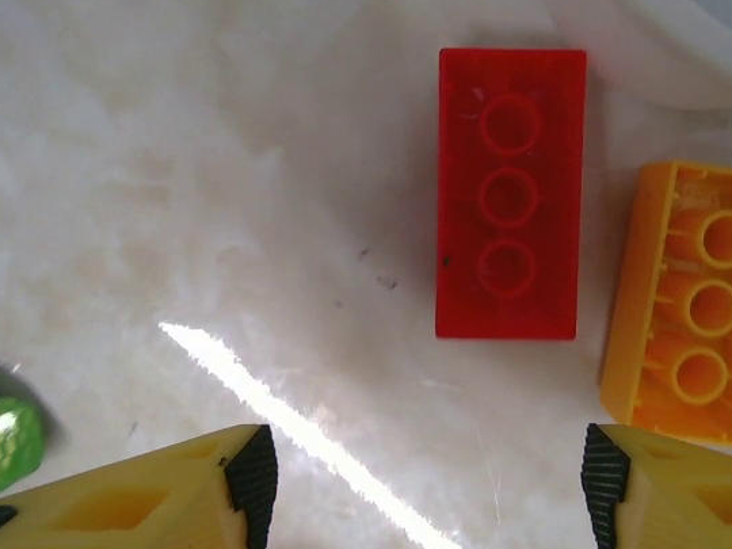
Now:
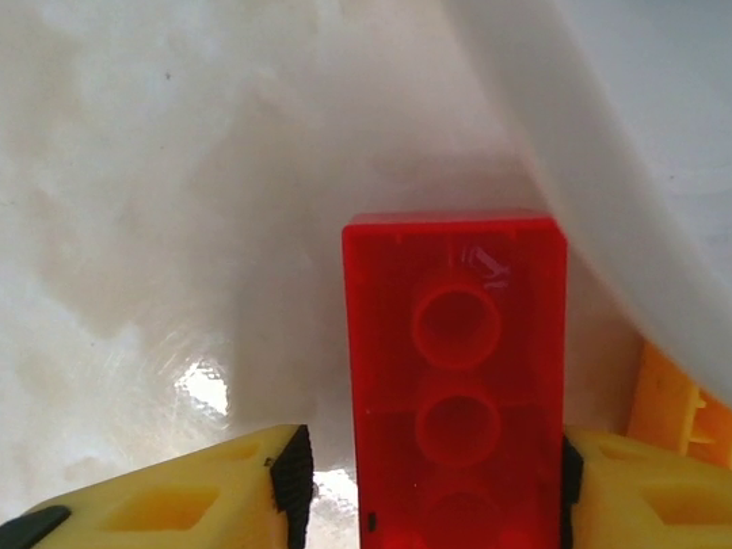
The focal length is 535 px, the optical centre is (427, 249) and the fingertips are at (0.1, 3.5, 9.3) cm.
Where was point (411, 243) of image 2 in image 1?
[483, 63]
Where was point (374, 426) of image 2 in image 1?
[452, 207]
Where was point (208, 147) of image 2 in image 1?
[340, 25]
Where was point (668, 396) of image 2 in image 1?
[653, 202]
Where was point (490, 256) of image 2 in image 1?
[533, 80]
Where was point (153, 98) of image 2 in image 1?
out of view
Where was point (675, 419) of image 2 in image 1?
[656, 216]
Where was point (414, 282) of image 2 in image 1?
[484, 92]
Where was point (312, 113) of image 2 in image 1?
[413, 5]
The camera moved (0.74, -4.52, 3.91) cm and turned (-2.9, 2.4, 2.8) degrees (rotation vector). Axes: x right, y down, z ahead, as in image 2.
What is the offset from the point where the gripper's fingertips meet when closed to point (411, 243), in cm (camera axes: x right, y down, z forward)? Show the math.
Same point in image 1: (483, 63)
Lens distortion: small
Corrected for the turn = (483, 63) rotated by (2.9, -2.4, -2.8) degrees = (451, 31)
Shift in y = 31 - 243 = -212 px
Pixels from centre = 31 - 249 = -218 px
Depth = (focal length * move down - pixels from centre * move ahead) / shift = (535 * (-4.52) - (-218) * 3.91) / (-212) = (-2418.2 - (-852.38)) / (-212) = -1565.82 / (-212) = 7.4 cm
Right of the camera = (x - centre x) * depth / focal length = (411 - 427) * 7.4 / 535 = -0.2 cm
Down from the camera = (y - centre y) * depth / focal length = (243 - 249) * 7.4 / 535 = -0.1 cm
Offset = (right, down, depth) - fingertips = (-0.2, -0.1, 7.4) - (0.1, 3.5, 9.3) = (-0.3, -3.6, -1.9) cm
Would closing now pinch that exact spot? no
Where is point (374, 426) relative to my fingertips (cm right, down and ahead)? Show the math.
Same point in image 1: (452, 207)
Lens distortion: small
Corrected for the turn = (452, 207) rotated by (2.9, -2.4, -2.8) degrees = (427, 179)
Shift in y = 179 - 426 = -247 px
Pixels from centre = 179 - 249 = -70 px
Depth = (focal length * move down - pixels from centre * move ahead) / shift = (535 * (-4.52) - (-70) * 3.91) / (-247) = (-2418.2 - (-273.7)) / (-247) = -2144.5 / (-247) = 8.7 cm
Right of the camera = (x - centre x) * depth / focal length = (374 - 427) * 8.7 / 535 = -0.9 cm
Down from the camera = (y - centre y) * depth / focal length = (426 - 249) * 8.7 / 535 = 2.9 cm
Offset = (right, down, depth) - fingertips = (-0.9, 2.9, 8.7) - (0.1, 3.5, 9.3) = (-1.0, -0.6, -0.6) cm
Would closing now pinch that exact spot? yes
